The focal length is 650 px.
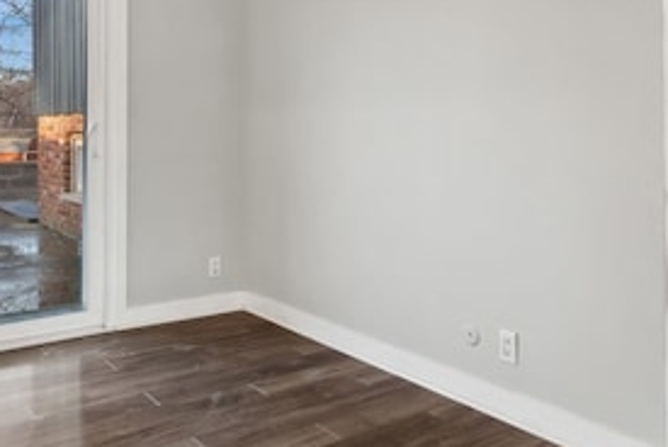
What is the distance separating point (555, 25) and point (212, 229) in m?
2.49

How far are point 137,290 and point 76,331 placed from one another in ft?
1.25

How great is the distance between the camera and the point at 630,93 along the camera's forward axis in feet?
7.01

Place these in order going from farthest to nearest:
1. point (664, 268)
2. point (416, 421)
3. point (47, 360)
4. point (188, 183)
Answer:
point (188, 183)
point (47, 360)
point (416, 421)
point (664, 268)

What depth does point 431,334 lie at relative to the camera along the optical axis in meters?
3.01

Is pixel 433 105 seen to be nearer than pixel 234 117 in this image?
Yes

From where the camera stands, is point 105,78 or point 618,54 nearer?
point 618,54

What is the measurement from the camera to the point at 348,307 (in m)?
3.47

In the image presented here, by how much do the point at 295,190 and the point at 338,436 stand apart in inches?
61.0

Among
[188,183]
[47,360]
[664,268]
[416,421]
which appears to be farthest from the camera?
[188,183]

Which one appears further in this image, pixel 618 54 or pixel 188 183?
pixel 188 183

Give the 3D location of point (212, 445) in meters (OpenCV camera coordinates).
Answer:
(-0.44, 0.79, 2.52)

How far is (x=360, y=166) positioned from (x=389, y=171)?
8.6 inches

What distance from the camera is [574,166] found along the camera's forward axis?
2.33m

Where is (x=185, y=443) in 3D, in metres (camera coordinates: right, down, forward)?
(-0.55, 0.79, 2.54)

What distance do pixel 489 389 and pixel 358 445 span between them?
2.00 ft

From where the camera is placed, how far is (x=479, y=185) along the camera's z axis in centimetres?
269

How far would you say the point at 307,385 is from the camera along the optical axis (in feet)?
10.1

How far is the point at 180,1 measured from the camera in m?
3.78

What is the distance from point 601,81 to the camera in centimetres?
221

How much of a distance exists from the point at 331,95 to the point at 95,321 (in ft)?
6.05

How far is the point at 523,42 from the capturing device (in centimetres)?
243

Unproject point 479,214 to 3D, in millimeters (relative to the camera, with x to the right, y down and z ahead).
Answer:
(604, -50, 2709)
